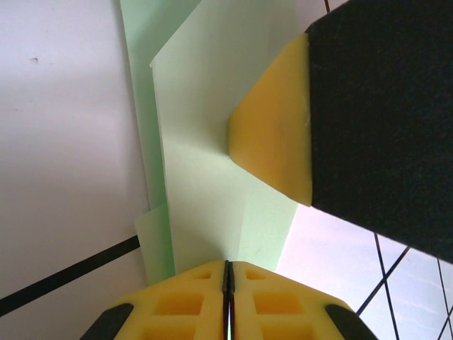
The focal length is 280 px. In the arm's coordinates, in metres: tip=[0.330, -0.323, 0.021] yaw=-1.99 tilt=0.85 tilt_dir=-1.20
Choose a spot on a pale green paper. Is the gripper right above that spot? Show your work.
Pale green paper: pixel (227, 215)
Going straight down, the gripper lands at: (207, 266)
Gap right in the picture ~ 0.006 m
Gap up in the picture ~ 0.019 m
Picture right, in the arm's axes = (cos(yaw), sin(yaw)) = (cos(-1.99), sin(-1.99)) = (-0.407, -0.913)
Picture up, in the arm's axes = (-sin(yaw), cos(yaw)) = (0.913, -0.407)
Move = gap right * picture right + gap up * picture up = 0.006 * (-0.407, -0.913) + 0.019 * (0.913, -0.407) = (0.015, -0.013) m
New position = tip + move = (0.330, -0.323) + (0.015, -0.013) = (0.345, -0.336) m
Distance to move = sqrt(0.015**2 + (-0.013)**2) = 0.01985 m
Lined up (within 0.02 m)? 0.01985 < 0.02, so yes
